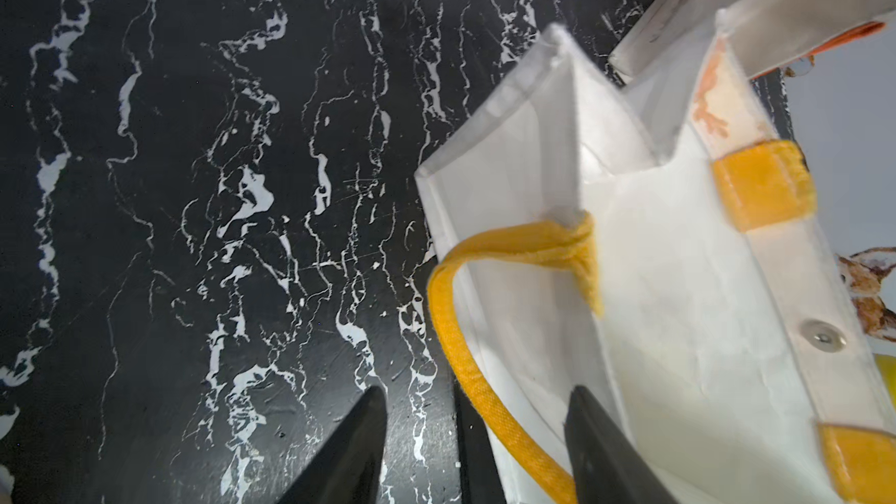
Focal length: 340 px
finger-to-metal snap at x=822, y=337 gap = 7.7 in.
